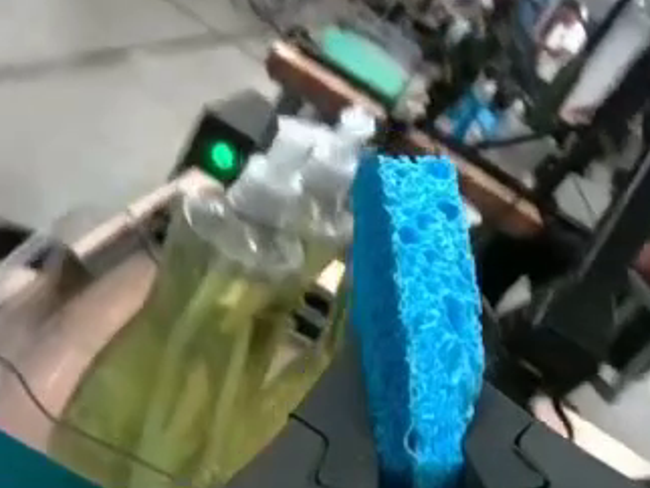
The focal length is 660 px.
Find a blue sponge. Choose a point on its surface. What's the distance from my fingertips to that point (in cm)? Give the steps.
Where the fingertips would meet: at (402, 371), depth ≈ 11.0 cm
Blue sponge: at (414, 305), depth ≈ 8.4 cm
Ahead = object depth - fingertip depth = 8.4 - 11.0 = -2.6 cm
Right of the fingertips ≈ -0.1 cm
Down from the fingertips ≈ -1.3 cm
Distance = √(ahead² + right² + down²) = √((-2.6)² + (-0.1)² + (-1.3)²) = 2.9 cm
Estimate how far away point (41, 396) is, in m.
0.412
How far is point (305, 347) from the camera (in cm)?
34.1
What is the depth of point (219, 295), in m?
0.291
